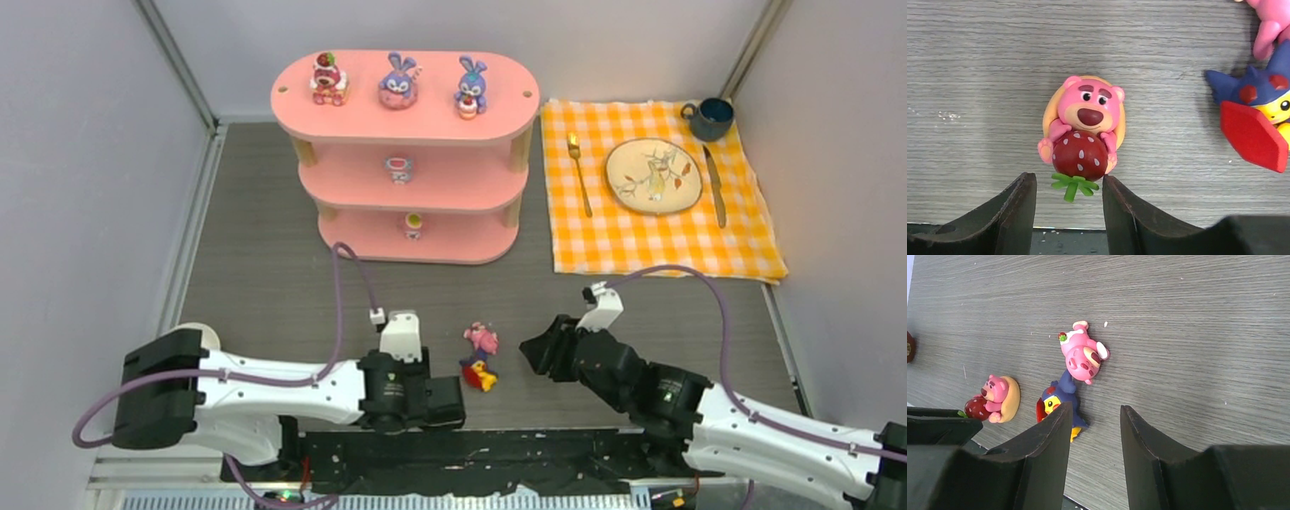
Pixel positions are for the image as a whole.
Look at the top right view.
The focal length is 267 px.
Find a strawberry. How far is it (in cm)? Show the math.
Pixel: (1083, 138)
Edge pixels: (1080, 131), (1080, 189)
Span in the image = 189 - 131 = 58 px
Physical span ≈ 3.1 cm
Depth = focal length × physical span / span in the image = 267 × 3.1 / 58 = 14.3 cm
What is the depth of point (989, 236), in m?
0.070
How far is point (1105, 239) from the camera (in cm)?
20.4
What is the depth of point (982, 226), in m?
0.078
